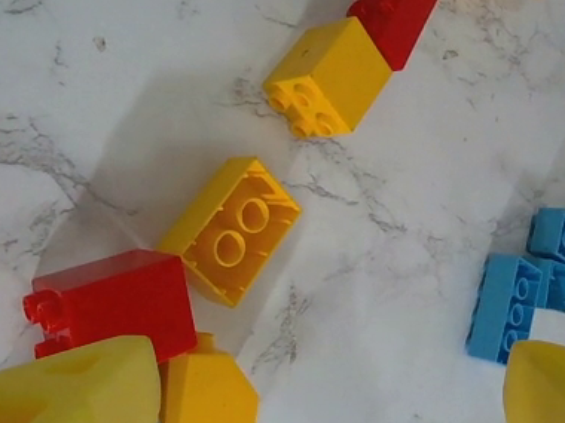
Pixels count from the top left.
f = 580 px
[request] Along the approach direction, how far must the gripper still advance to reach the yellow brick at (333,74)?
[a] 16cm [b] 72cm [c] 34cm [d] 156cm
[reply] [a] 16cm
